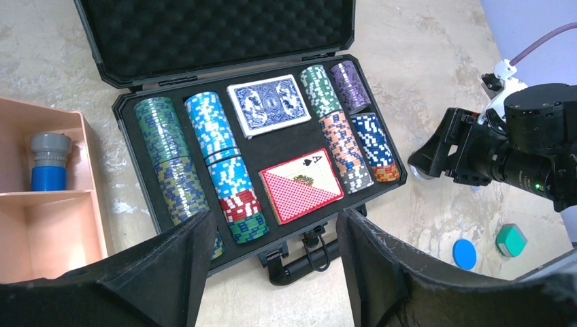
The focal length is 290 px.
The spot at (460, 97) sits 59.2cm from the camera.
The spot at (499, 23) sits 71.2cm from the camera.
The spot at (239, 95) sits 34.5cm from the camera.
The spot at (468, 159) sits 39.4cm from the camera.
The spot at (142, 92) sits 31.0cm from the camera.
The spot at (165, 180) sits 28.9cm from the camera.
